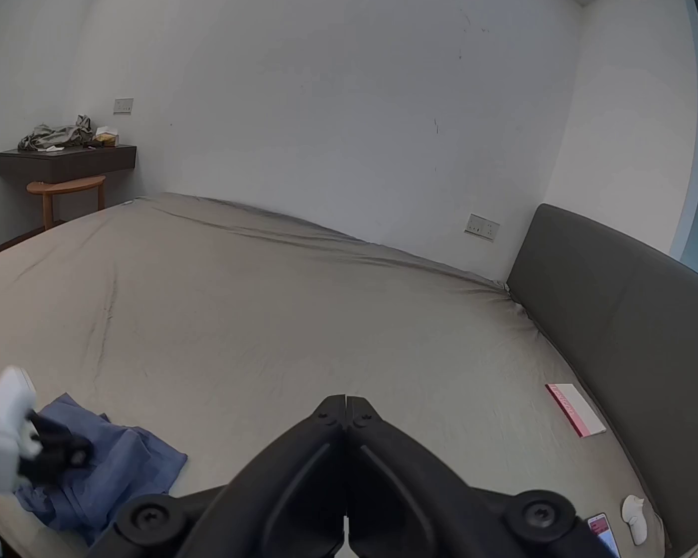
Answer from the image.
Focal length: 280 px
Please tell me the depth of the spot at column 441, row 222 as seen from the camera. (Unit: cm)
136.7
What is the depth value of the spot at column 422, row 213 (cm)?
135.7
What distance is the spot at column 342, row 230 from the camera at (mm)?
1417
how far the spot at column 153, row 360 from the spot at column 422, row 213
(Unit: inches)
50.0
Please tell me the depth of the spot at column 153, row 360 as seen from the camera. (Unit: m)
0.421
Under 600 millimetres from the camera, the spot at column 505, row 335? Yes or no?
no
